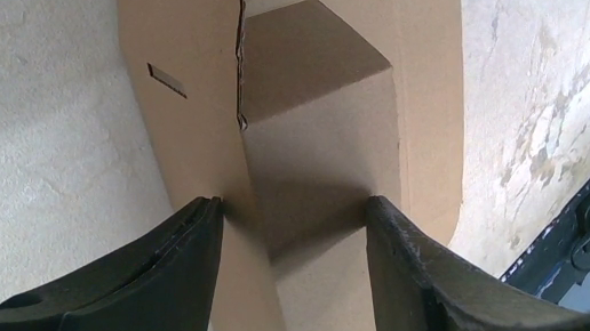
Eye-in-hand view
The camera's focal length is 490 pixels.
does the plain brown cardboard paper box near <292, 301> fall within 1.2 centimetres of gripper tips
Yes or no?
no
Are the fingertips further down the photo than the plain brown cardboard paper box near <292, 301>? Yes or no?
no
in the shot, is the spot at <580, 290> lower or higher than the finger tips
lower
